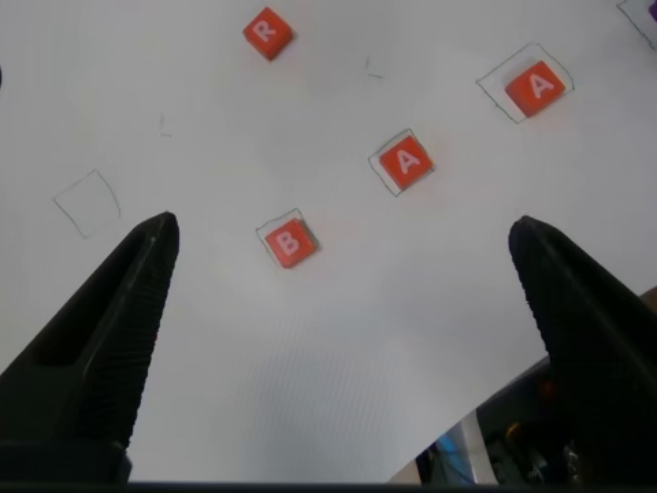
**Depth estimate for the spot at pixel (493,60), please. Answer in cm.**
around 36 cm

**20 cm: is the spot at pixel (259,39) farther than that from the camera? Yes or no?**
yes

**camera to the spot at pixel (494,273) distance pls
Answer in cm.**
around 35 cm

**what depth is the spot at pixel (227,251) at
Answer in cm.**
around 37 cm

**Judging from the image, how far is the spot at pixel (381,281) from the spot at pixel (259,67)? Answer in cm.**
around 21 cm

**The spot at pixel (381,281) is how far from the camera? Answer in cm.**
around 36 cm

